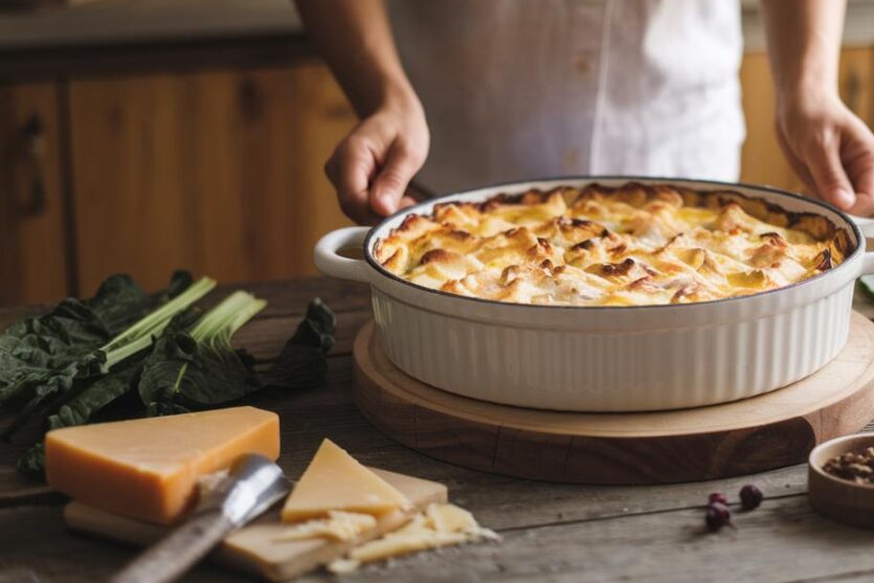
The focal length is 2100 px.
> Does the orange cheese block @ (155,457) or the browned cheese crust @ (609,247) sit farther from the camera? Return JSON.
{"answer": "browned cheese crust"}
> I'd like to know the distance between the white ceramic baking dish @ (615,333) and the orange cheese block @ (155,457). Report lengths in metres. Return JSON.
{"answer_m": 0.254}
> The browned cheese crust @ (609,247): how long? Report lengths in metres. Return JSON.
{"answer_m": 0.299}
> How big is the orange cheese block @ (155,457) along its longest side? Report lengths in metres. Return JSON.
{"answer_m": 0.123}
